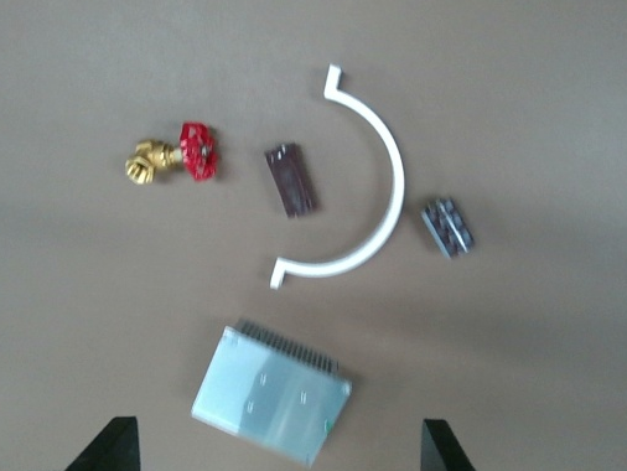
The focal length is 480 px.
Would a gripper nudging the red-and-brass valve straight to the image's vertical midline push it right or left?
right

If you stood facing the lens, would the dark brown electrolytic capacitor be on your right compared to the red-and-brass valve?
no

